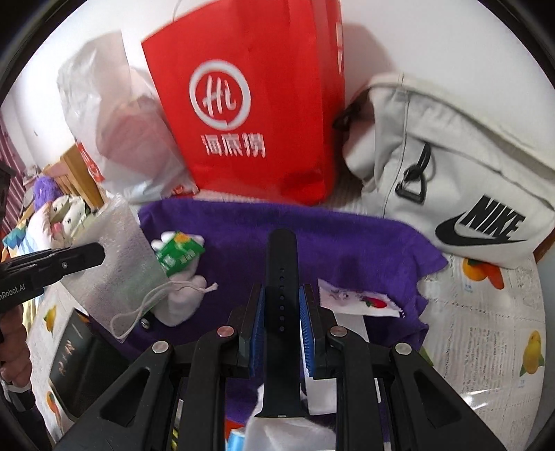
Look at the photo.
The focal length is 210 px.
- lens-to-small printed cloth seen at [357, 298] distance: 15.5 centimeters
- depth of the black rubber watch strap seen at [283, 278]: 13.0 centimeters
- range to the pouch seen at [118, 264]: 13.6 centimeters
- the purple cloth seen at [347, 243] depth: 22.3 centimeters
